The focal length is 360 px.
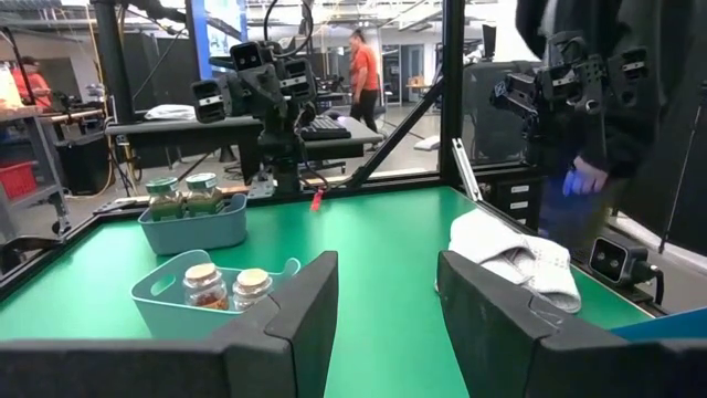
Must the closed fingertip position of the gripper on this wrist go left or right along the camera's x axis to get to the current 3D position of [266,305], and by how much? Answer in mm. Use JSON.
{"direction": "left", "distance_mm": 28}

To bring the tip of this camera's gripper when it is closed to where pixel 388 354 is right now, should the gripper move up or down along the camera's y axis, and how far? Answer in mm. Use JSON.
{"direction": "down", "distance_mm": 122}

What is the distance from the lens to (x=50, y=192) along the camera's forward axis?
9.112 ft

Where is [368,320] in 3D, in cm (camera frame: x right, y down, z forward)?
(1.2, 12.5, 38.0)

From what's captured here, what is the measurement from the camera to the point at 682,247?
215.8 centimetres

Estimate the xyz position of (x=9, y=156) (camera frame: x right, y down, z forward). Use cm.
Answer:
(-253.9, -33.6, 259.2)

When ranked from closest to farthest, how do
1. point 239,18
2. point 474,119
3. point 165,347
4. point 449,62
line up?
point 165,347
point 449,62
point 239,18
point 474,119

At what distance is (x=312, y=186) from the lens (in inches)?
30.90

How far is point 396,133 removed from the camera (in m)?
0.757

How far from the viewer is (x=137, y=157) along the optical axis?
3.556 ft

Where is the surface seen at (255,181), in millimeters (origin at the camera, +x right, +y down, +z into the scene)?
(-242, -49, 859)

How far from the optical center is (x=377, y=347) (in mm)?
340

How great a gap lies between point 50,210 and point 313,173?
3.574 m

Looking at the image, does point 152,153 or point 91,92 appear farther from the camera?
point 91,92

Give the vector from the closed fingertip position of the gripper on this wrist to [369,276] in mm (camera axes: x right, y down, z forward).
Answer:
(6, 77, 353)

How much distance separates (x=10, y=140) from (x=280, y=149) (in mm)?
3067

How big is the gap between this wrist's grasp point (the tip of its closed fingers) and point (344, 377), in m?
0.240

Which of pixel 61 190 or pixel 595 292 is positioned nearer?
pixel 595 292

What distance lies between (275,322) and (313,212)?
627mm

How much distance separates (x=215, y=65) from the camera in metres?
1.140

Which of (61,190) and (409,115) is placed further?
(61,190)

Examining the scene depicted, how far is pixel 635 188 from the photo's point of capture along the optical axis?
2522mm

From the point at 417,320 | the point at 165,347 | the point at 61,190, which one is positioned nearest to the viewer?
the point at 165,347

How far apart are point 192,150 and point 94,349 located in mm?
1135

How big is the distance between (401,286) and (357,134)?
0.770m

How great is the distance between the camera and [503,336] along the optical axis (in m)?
0.068

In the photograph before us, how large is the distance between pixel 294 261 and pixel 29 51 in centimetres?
543.0
